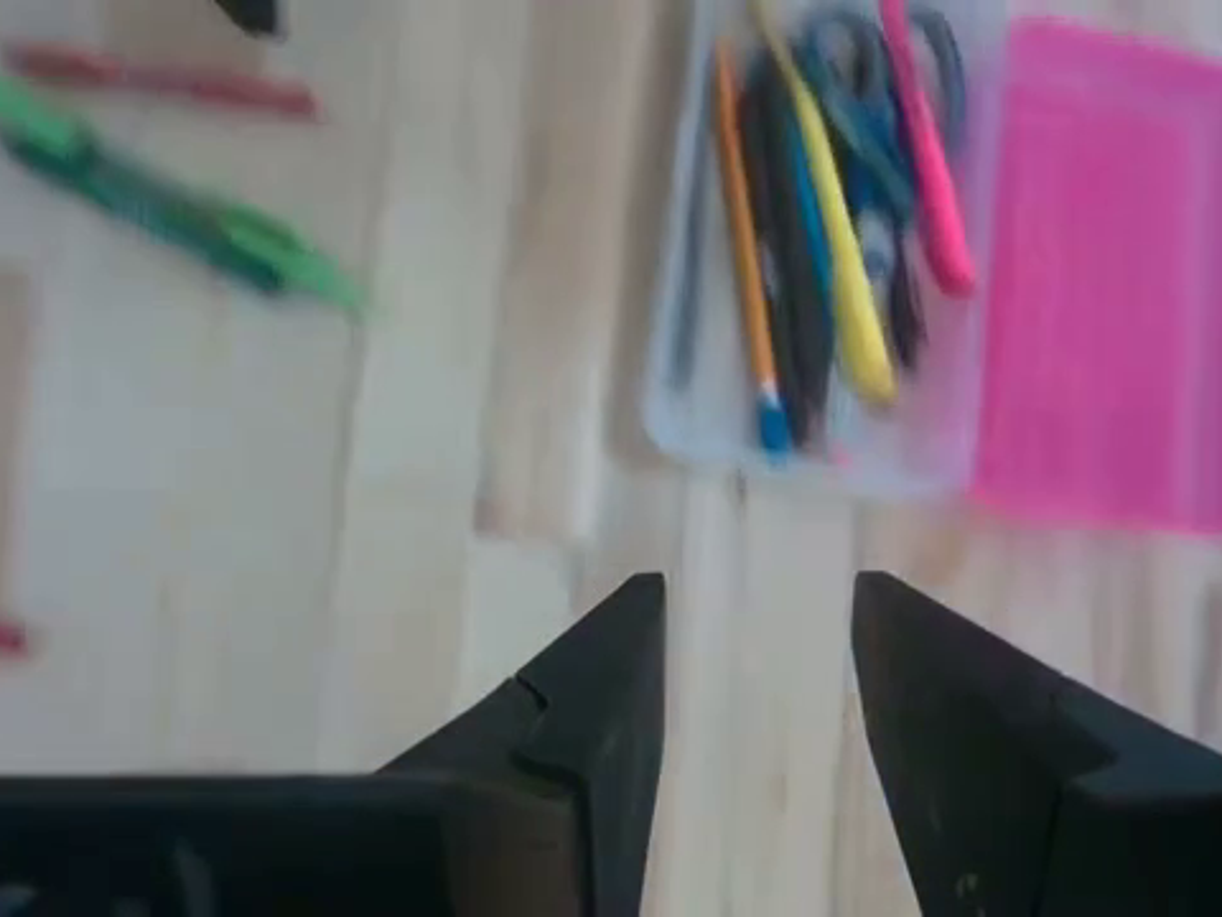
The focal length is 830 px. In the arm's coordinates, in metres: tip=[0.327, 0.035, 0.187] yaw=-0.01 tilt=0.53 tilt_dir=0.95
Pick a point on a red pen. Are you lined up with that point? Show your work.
Red pen: pixel (59, 64)
Spot straight below the gripper: (533, 554)
Gap right in the picture ~ -0.154 m
Gap up in the picture ~ 0.155 m
Picture right, in the arm's axes = (cos(yaw), sin(yaw)) = (cos(-0.01), sin(-0.01)) = (1.000, -0.010)
Picture up, in the arm's axes = (-sin(yaw), cos(yaw)) = (0.010, 1.000)
Move = gap right * picture right + gap up * picture up = -0.154 * (1.000, -0.010) + 0.155 * (0.010, 1.000) = (-0.152, 0.157) m
New position = tip + move = (0.327, 0.035) + (-0.152, 0.157) = (0.175, 0.192) m
Length of the move = sqrt((-0.152)**2 + 0.157**2) = 0.219 m
Lined up (within 0.02 m)? 0.219 >= 0.02, so no
